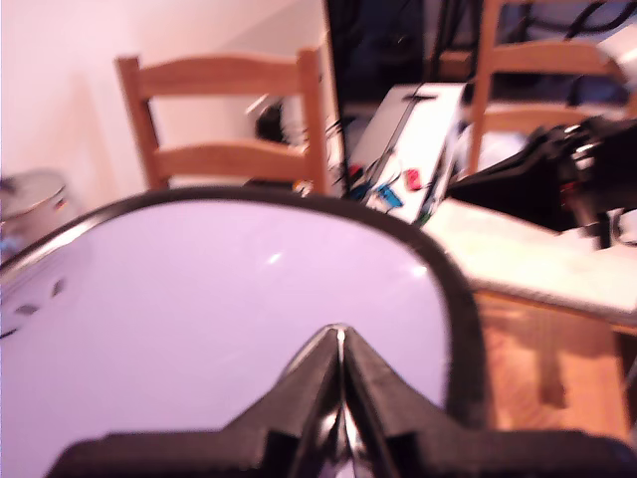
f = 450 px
How far is point (447,456) from me, looking through this camera? Round it.
0.05 meters
Between point (447,456) and point (331,339), how far is it? Round it.
0.07 meters
Compared with point (285,458), is point (331,339) farther from the camera?
yes
